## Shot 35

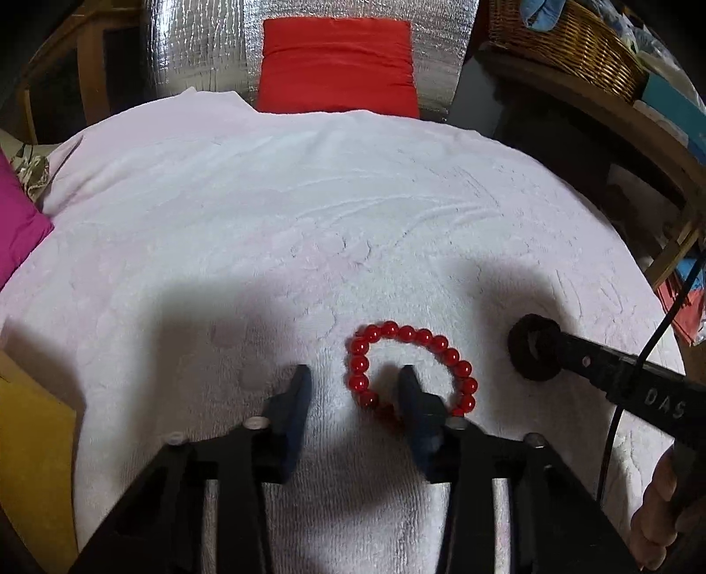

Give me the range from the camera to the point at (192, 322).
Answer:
13.7cm
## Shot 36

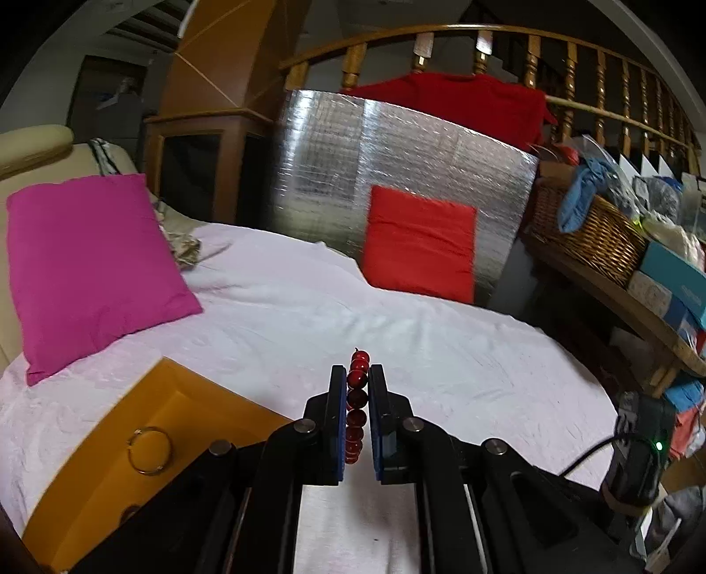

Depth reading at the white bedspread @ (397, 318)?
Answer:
59.3cm
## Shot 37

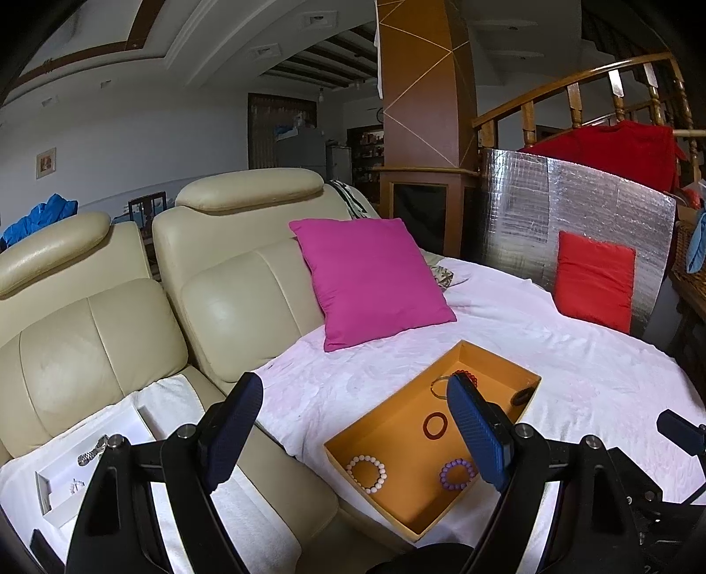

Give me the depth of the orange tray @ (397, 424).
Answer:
44.4cm
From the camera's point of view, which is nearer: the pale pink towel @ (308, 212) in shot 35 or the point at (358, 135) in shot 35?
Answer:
the pale pink towel @ (308, 212) in shot 35
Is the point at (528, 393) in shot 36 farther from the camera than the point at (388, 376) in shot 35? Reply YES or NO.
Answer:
YES
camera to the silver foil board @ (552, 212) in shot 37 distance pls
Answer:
92.5cm
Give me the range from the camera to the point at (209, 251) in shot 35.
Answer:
16.8cm
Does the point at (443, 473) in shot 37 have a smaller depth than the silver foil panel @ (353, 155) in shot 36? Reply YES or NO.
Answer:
YES
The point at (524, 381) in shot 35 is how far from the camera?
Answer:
13.0cm
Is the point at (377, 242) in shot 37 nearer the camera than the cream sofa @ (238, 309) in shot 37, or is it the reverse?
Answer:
the cream sofa @ (238, 309) in shot 37
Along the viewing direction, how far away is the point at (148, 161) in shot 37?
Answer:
256.4cm
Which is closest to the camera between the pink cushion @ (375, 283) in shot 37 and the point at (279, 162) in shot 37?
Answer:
the pink cushion @ (375, 283) in shot 37
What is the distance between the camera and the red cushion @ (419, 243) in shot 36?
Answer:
86.7cm
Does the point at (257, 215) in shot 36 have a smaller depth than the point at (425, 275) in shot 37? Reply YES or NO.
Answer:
NO
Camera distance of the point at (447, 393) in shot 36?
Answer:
39.7cm
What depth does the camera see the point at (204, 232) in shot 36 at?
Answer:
63.0cm
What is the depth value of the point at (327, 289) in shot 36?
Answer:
61.9cm
